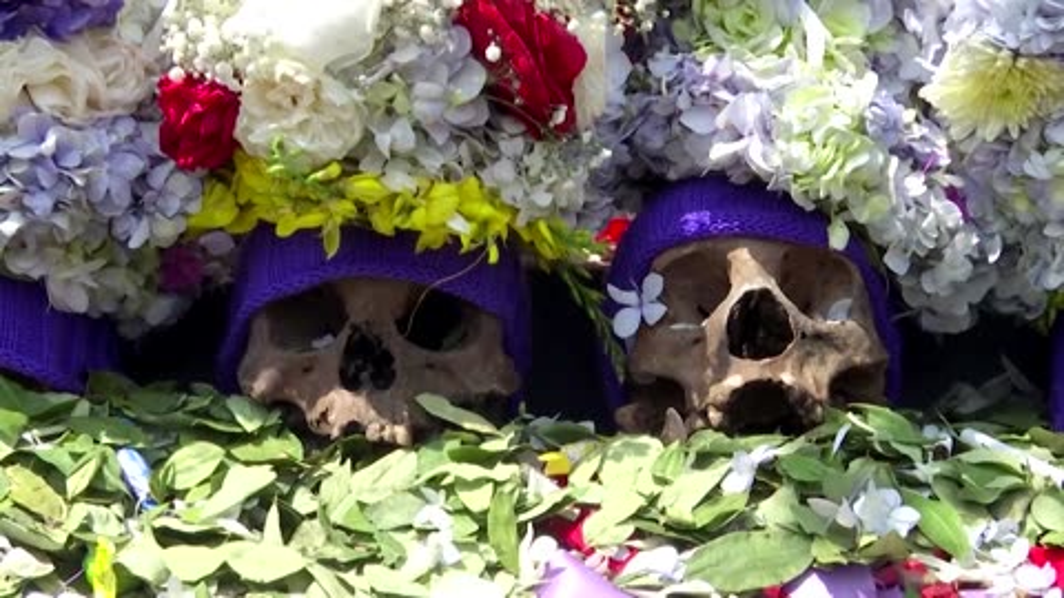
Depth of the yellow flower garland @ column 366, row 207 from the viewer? That's 149.3 cm.
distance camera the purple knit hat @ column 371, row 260 Somewhere near 150.2 cm.
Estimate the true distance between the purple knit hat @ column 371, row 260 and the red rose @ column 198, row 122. Around 10.8 cm.
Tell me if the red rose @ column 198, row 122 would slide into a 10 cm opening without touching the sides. Yes.
